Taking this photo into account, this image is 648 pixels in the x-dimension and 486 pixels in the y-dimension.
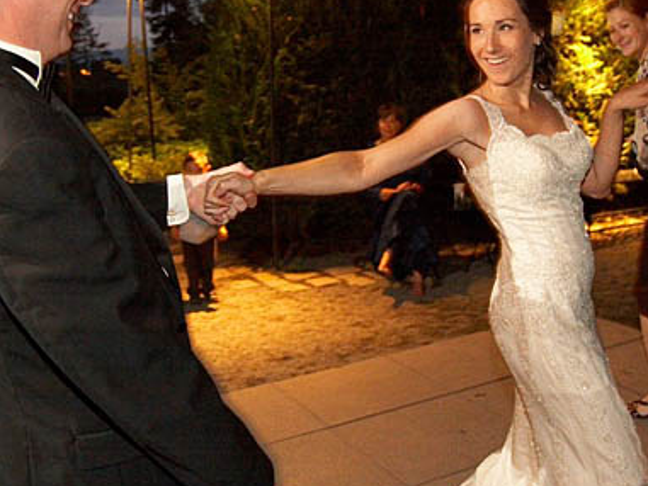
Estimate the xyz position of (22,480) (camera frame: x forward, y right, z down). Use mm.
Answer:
(1663, -587, 464)

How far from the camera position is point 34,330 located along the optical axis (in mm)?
1464

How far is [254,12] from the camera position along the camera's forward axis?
28.5 ft

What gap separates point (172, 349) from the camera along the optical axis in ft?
5.07

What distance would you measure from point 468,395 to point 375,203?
4.11 meters

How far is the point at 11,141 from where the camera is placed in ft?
4.78

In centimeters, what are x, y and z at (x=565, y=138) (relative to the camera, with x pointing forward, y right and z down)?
(282, 83, -36)

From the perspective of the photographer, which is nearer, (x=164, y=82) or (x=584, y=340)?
(x=584, y=340)

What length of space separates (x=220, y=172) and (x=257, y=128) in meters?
6.31

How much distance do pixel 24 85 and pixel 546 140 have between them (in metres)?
1.76

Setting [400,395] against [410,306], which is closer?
[400,395]

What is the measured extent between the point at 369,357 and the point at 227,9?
488 centimetres

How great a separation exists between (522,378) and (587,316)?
303 mm

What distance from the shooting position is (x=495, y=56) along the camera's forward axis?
2746 millimetres

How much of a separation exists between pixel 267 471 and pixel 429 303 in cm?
537

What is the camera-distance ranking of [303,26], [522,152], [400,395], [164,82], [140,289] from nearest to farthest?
[140,289] < [522,152] < [400,395] < [303,26] < [164,82]

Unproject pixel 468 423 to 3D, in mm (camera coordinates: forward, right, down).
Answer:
(4315, 755, 944)

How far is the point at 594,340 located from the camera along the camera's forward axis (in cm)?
279

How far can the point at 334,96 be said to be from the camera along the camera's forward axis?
9.00m

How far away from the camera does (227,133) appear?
921cm

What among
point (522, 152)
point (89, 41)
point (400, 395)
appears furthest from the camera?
point (89, 41)

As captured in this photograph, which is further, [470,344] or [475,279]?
[475,279]

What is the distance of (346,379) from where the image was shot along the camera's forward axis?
5.08m
